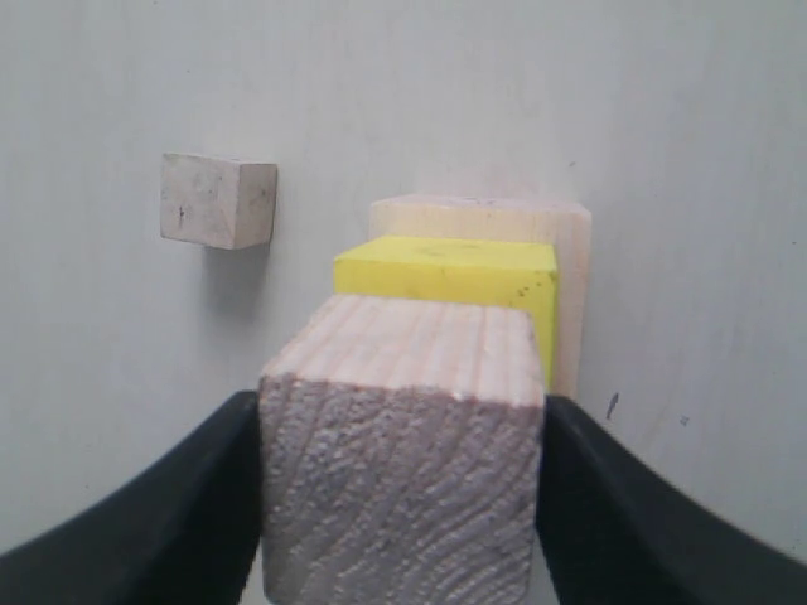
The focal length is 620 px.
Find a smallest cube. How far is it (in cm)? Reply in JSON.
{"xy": [217, 201], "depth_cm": 28.2}
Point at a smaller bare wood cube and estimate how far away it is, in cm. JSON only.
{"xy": [401, 441], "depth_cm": 9.9}
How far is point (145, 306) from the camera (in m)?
0.343
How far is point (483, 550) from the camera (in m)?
0.069
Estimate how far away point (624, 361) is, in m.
0.293
